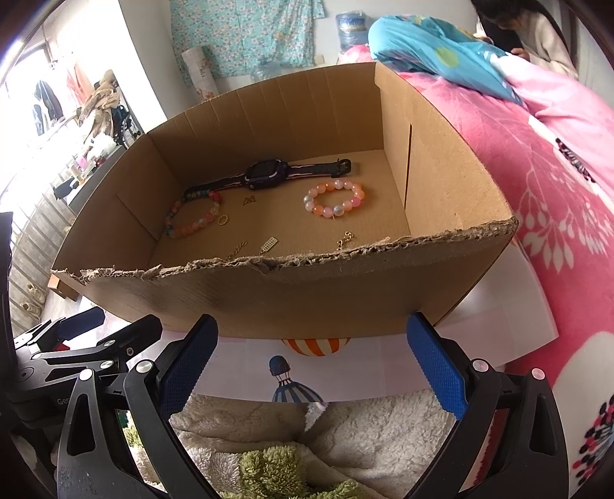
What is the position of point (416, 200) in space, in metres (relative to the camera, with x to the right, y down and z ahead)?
(0.074, -0.037, 0.155)

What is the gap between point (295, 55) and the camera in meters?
1.528

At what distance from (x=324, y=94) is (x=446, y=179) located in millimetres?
176

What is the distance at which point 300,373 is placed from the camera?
0.146 meters

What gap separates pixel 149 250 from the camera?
0.236 metres

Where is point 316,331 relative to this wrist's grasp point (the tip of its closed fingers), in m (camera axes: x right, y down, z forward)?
(0.000, 0.011, 0.006)

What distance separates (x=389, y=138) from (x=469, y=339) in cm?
19.5

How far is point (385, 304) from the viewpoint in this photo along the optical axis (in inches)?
3.72

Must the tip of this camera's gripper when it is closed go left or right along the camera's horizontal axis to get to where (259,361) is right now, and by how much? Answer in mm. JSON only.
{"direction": "left", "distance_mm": 41}

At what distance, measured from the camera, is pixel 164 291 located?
0.089 meters

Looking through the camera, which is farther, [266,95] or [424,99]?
[266,95]

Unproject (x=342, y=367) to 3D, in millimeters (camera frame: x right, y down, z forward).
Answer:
(19, 77, 143)

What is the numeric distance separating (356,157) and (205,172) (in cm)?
19.8

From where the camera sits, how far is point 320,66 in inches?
64.76

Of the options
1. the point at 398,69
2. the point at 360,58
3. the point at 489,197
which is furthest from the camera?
the point at 360,58

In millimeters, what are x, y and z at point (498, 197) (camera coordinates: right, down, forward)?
(58, -17, 56)

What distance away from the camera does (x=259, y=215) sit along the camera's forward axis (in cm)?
23.2

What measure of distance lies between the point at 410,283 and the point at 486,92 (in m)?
0.527

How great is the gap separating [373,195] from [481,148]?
16.1cm

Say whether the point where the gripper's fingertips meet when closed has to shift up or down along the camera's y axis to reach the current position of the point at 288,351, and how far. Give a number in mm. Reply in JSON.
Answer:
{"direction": "down", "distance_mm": 34}

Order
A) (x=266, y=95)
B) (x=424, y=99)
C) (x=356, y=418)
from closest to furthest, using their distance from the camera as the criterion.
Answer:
1. (x=424, y=99)
2. (x=356, y=418)
3. (x=266, y=95)

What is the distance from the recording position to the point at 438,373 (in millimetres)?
73

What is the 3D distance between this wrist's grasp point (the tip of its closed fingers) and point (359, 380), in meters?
0.056

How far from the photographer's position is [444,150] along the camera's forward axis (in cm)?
9.0

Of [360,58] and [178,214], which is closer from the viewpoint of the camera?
[178,214]

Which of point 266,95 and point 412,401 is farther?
point 266,95

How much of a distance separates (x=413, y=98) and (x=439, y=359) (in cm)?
14.0
